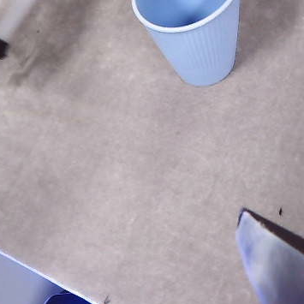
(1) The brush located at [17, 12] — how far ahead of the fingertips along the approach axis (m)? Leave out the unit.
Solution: 0.423
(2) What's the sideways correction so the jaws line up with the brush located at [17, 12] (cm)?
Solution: left by 11.4
